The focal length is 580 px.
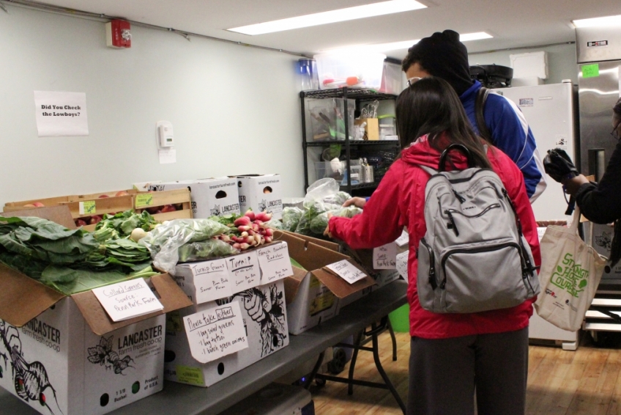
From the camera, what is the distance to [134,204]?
2.92 metres

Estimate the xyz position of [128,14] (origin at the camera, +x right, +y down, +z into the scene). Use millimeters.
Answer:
(-1026, -1088, 3256)

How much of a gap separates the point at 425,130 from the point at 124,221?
1.03 m

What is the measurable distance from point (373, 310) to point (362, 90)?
3030 mm

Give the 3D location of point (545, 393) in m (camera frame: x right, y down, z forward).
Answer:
(1.31, 1.03, 3.21)

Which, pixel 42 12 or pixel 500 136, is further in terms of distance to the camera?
pixel 42 12

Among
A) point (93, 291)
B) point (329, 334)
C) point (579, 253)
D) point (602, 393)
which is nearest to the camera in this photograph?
point (93, 291)

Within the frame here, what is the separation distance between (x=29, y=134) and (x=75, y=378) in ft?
6.66

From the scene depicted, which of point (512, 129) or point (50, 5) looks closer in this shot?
point (512, 129)

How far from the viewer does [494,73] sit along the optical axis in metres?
4.45

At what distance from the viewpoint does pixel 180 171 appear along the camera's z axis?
3.82 m

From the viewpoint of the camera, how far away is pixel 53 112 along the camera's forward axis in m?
3.04

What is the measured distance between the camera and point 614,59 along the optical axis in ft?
13.7

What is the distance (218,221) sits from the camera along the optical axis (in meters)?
1.83

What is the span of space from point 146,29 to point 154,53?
0.15 meters

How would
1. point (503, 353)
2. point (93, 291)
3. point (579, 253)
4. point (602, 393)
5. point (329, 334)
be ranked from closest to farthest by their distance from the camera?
point (93, 291) < point (503, 353) < point (329, 334) < point (579, 253) < point (602, 393)

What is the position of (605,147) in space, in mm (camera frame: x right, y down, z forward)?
(2097, -424, 4098)

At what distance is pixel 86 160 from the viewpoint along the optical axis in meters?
3.22

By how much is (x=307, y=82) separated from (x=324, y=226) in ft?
9.95

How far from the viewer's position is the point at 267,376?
1610 millimetres

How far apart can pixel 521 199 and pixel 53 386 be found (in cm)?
132

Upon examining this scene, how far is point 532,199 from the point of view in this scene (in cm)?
207
